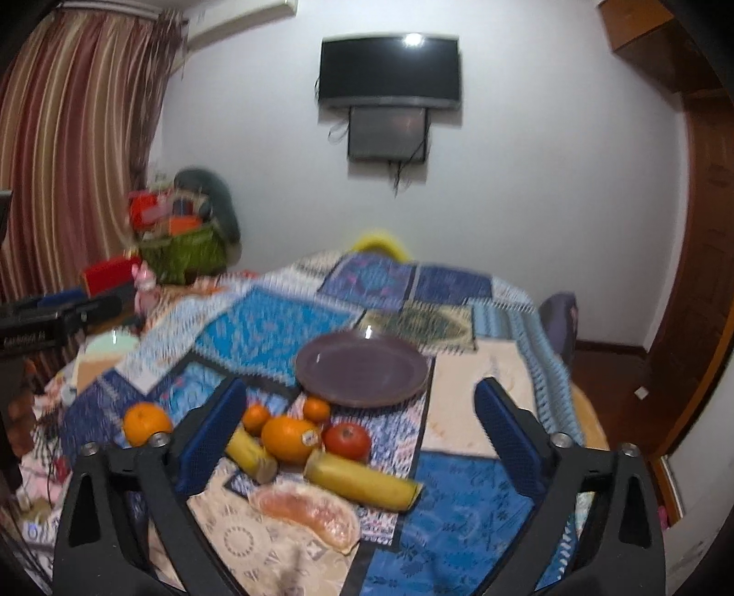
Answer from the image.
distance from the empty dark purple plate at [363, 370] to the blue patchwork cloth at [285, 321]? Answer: approximately 210 millimetres
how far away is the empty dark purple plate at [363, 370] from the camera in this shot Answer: approximately 416 millimetres
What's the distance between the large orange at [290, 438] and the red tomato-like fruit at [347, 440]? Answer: approximately 58 millimetres
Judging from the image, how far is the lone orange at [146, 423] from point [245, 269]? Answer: approximately 1666 millimetres
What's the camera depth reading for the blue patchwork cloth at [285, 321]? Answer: approximately 547 millimetres
